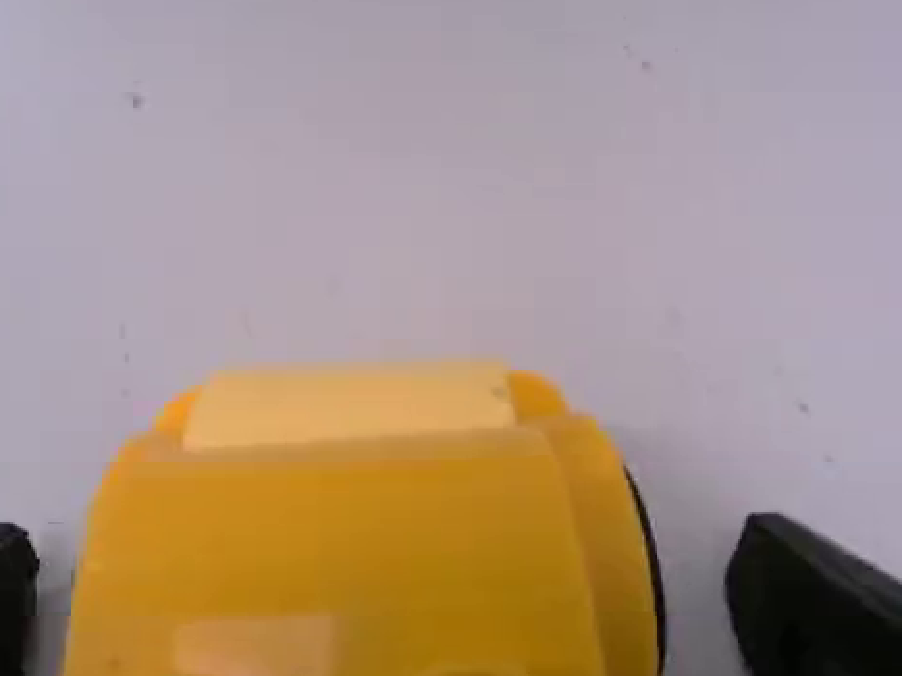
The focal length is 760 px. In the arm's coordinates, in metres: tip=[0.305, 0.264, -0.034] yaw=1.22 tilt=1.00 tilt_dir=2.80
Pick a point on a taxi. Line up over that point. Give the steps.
Taxi: pixel (342, 557)
Where the gripper would land: (387, 563)
Error right in the picture ≈ -0.003 m
Error up in the picture ≈ -0.006 m
Picture right, in the arm's axes = (cos(yaw), sin(yaw)) = (cos(1.22), sin(1.22)) = (0.344, 0.939)
Picture up, in the arm's axes = (-sin(yaw), cos(yaw)) = (-0.939, 0.344)
Move = error right × picture right + error up × picture up = -0.003 × (0.344, 0.939) + (-0.006) × (-0.939, 0.344) = (0.005, -0.005) m
Goal = tip + move = (0.305, 0.264) + (0.005, -0.005) = (0.310, 0.259) m
Distance to move = √(0.005² + (-0.005)²) = 0.007 m
Already lined up (within 0.02 m)? 0.007 < 0.02, so yes
